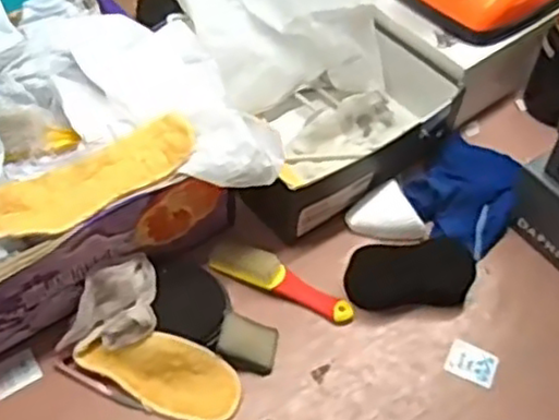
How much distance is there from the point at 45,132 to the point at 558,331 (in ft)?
1.803

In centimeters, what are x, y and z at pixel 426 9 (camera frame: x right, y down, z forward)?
(17.3, -23.8, 88.8)

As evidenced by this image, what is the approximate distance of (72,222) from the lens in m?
0.663

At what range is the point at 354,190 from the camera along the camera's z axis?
2.697ft

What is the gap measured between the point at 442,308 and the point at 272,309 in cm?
17.6

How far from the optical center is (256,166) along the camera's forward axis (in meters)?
0.704

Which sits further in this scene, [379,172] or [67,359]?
[379,172]

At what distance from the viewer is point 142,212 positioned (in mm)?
706

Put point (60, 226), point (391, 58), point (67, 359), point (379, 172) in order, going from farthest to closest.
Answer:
1. point (391, 58)
2. point (379, 172)
3. point (67, 359)
4. point (60, 226)

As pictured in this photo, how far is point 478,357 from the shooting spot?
756 mm

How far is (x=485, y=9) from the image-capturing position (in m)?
0.875

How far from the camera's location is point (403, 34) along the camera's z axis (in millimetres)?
892

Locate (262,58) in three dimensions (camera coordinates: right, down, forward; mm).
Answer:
(-22, -184, 898)

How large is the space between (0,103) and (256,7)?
0.338 meters

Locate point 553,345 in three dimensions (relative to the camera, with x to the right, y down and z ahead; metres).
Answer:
(0.266, 0.130, 0.770)

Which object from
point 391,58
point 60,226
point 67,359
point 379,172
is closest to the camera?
point 60,226

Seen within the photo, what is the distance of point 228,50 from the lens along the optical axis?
878mm

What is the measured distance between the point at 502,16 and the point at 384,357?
0.429 metres

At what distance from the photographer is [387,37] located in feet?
3.018

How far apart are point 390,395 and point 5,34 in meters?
0.540

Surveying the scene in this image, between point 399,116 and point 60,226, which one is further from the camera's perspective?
point 399,116

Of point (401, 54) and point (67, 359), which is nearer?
point (67, 359)

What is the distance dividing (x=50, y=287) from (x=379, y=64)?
1.529 feet
